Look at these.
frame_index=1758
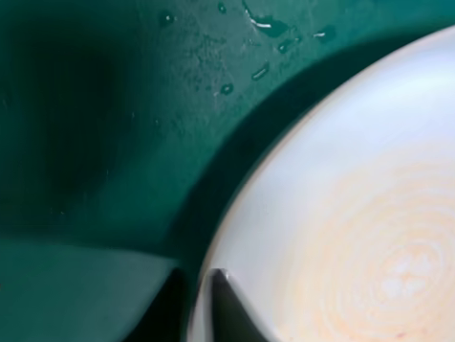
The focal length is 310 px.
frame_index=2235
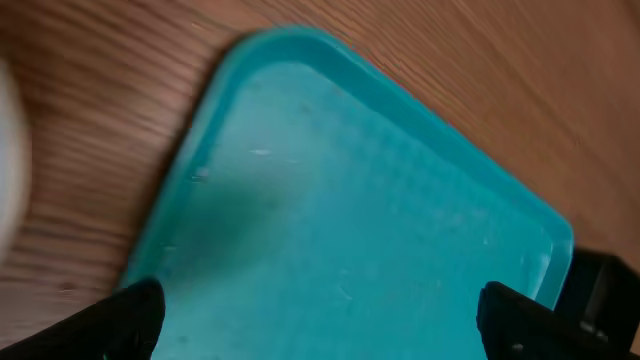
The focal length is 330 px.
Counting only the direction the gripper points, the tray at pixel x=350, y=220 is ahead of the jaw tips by 0.109 m.
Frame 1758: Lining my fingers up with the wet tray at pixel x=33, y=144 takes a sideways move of 0.045 m left.
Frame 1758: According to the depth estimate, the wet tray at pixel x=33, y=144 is 0.086 m from the camera.
